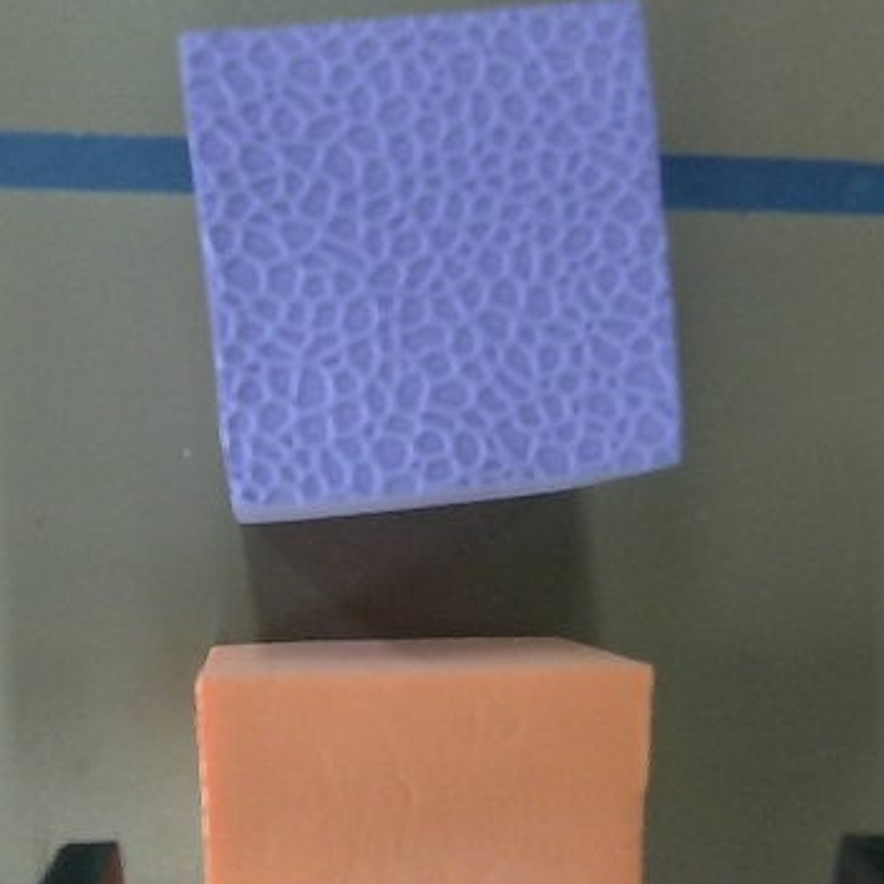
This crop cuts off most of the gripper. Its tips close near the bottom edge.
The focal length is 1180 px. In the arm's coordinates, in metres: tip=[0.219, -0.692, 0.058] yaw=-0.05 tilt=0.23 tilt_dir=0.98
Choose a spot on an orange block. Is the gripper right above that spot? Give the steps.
Orange block: at (426, 804)
Where the gripper would land: (478, 866)
Gap right in the image ≈ -0.007 m
Gap up in the image ≈ 0.010 m
Image right, in the arm's axes = (cos(yaw), sin(yaw)) = (cos(-0.05), sin(-0.05)) = (0.999, -0.050)
Image up, in the arm's axes = (-sin(yaw), cos(yaw)) = (0.050, 0.999)
Move = gap right × image right + gap up × image up = -0.007 × (0.999, -0.050) + 0.010 × (0.050, 0.999) = (-0.006, 0.010) m
New position = tip + move = (0.219, -0.692) + (-0.006, 0.010) = (0.213, -0.682) m
Distance to move = √((-0.006)² + 0.010²) = 0.012 m
Lined up (within 0.02 m)? 0.012 < 0.02, so yes
